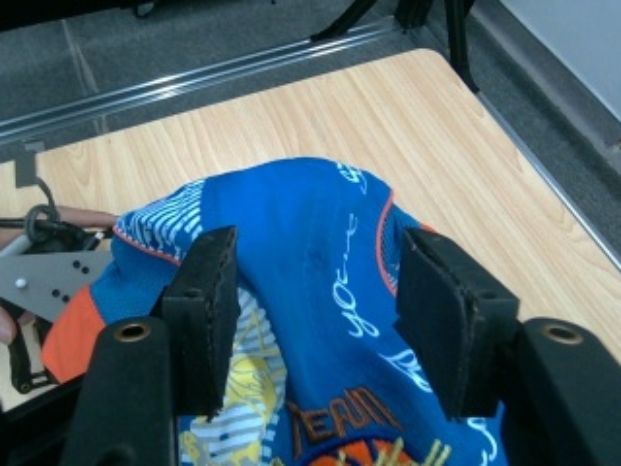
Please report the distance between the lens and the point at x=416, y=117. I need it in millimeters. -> It's roughly 514mm from the lens.
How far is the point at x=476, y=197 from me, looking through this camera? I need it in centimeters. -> It's roughly 47cm from the lens.
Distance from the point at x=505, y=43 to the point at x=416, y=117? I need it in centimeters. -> Just about 124cm.
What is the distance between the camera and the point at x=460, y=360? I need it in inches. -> Roughly 3in from the viewpoint.
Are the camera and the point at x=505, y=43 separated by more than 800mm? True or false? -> true
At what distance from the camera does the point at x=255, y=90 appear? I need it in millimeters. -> Estimated at 1316mm.
